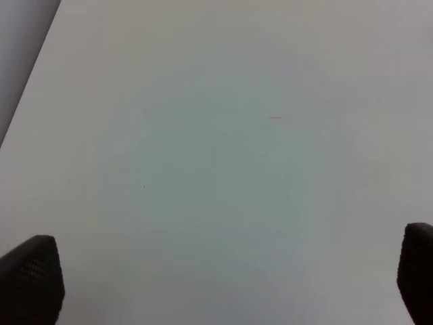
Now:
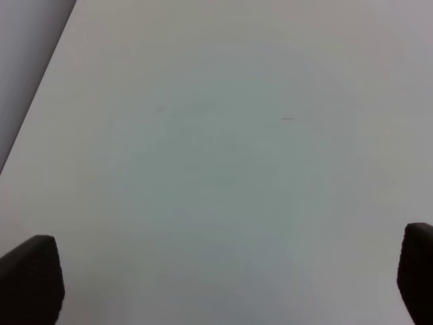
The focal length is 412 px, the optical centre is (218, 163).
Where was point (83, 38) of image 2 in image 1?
[70, 36]
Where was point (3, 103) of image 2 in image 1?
out of view
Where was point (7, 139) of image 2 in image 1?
out of view
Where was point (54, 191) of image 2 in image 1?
[45, 189]
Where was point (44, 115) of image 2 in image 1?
[33, 113]
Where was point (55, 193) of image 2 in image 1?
[45, 191]
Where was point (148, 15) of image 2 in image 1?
[135, 11]
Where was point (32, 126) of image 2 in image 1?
[21, 125]
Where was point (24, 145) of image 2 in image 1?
[13, 143]
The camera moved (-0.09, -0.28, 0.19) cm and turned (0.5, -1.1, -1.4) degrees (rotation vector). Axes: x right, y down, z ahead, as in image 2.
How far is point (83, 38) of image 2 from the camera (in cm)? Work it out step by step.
Match in image 1: (70, 36)
Lens distortion: small
Without the rotation = (70, 36) rotated by (-0.5, 1.1, 1.4) degrees = (82, 37)
Parallax in x = 82 - 83 = -1 px, too small to triangulate
Estimated depth: about 52.8 cm
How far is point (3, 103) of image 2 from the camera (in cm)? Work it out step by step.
Match in image 1: out of view, so can't triangulate
Estimated depth: about 47.5 cm
